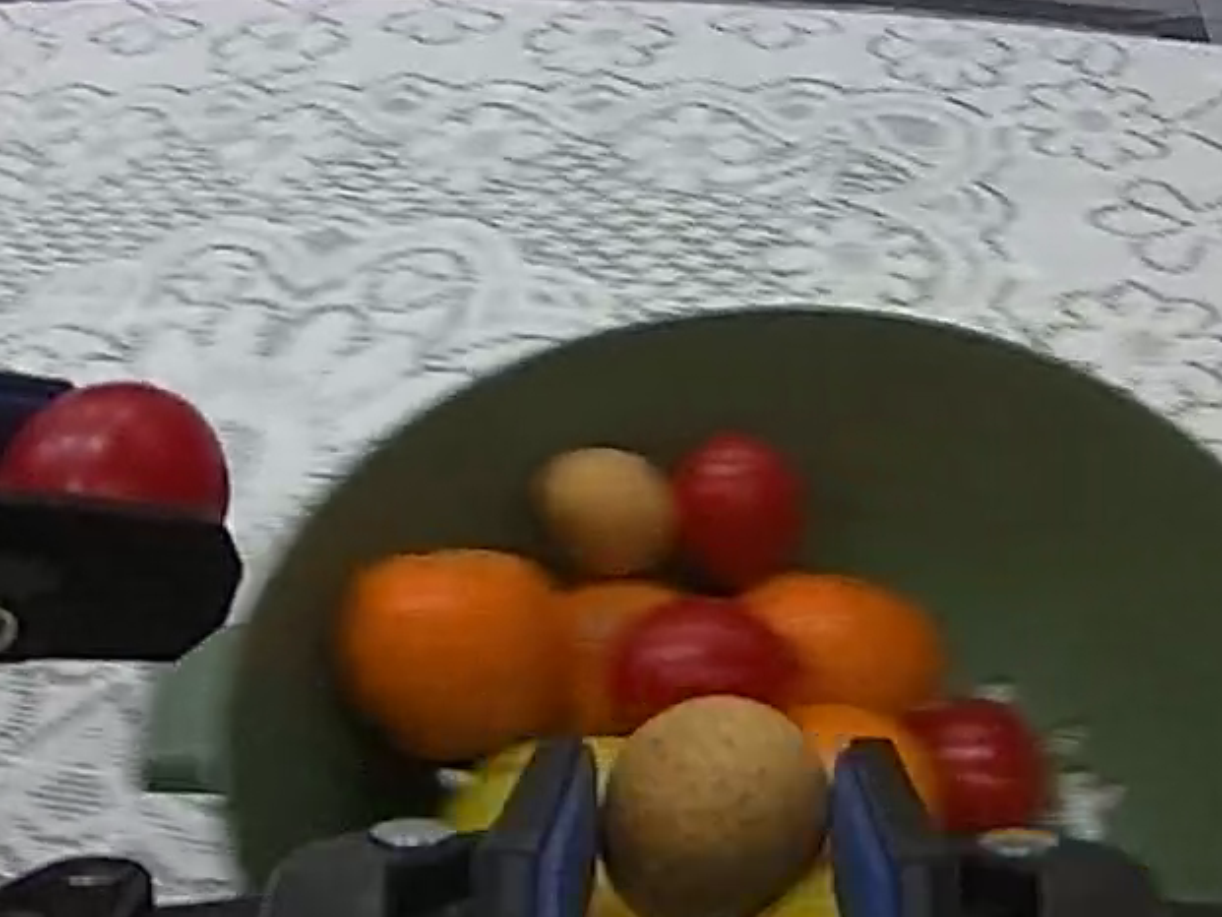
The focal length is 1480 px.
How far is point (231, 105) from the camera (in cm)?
55.7
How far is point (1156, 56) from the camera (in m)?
0.587
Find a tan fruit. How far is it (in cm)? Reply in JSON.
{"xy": [713, 817], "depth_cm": 14.1}
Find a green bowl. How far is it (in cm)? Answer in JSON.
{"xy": [1095, 569], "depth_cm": 30.6}
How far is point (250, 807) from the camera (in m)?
0.225
